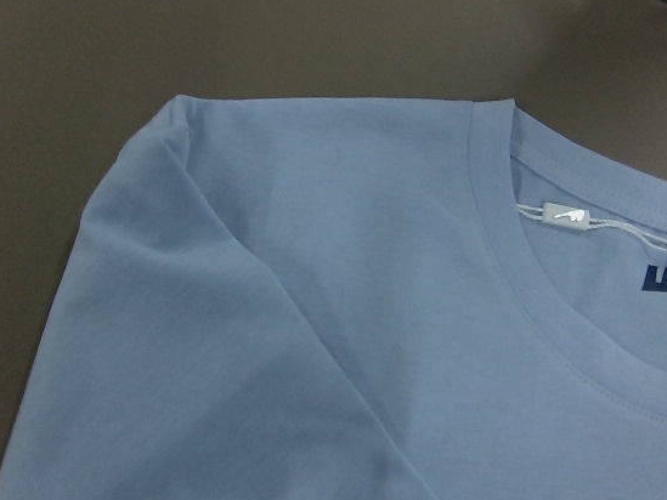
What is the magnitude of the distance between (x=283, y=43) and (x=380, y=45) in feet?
0.14

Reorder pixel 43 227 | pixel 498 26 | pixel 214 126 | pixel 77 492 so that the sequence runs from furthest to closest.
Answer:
pixel 498 26
pixel 214 126
pixel 43 227
pixel 77 492

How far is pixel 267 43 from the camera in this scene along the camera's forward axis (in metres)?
0.23

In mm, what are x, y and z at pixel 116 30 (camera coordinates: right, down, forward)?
(-88, -89, 226)

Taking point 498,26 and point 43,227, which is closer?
point 43,227

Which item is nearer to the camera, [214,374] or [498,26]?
[214,374]

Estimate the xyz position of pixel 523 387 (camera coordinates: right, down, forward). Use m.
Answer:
(0.067, 0.049, 0.202)

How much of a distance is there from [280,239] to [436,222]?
0.200 ft

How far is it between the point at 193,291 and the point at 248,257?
0.02 meters

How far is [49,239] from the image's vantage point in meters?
0.20

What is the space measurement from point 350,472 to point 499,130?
148mm

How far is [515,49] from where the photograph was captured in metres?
0.25

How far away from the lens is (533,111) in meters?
0.24

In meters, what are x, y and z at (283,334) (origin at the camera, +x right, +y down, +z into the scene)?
(-0.017, 0.029, 0.196)

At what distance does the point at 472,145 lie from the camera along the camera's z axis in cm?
23.2

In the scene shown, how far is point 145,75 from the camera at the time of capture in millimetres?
221

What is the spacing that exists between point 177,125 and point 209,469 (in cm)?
12.5

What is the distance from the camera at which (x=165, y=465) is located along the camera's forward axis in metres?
0.18

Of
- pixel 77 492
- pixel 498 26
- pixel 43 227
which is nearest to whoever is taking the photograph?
pixel 77 492

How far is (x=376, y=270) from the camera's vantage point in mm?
209

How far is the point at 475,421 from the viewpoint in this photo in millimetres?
196

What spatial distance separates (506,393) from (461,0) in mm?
174

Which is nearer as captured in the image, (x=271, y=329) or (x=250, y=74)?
(x=271, y=329)
